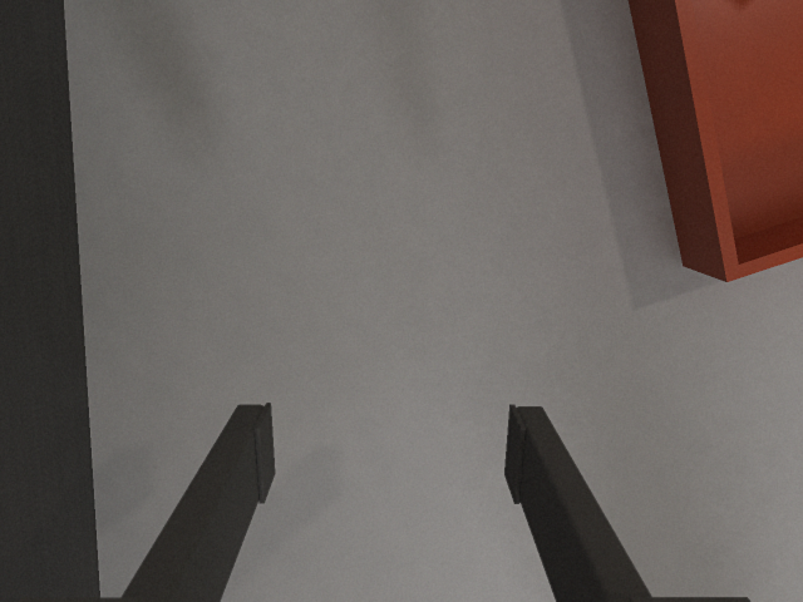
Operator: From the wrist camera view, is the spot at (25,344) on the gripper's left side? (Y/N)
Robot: Y
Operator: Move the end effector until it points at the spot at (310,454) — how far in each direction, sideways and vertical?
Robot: Left 0.038m / down 0.054m
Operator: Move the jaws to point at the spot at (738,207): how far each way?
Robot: Right 0.143m / up 0.059m
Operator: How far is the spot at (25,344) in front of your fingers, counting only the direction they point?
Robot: 0.041m
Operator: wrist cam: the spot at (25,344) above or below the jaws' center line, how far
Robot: Up 0.015m
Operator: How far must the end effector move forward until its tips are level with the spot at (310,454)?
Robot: 0.078m
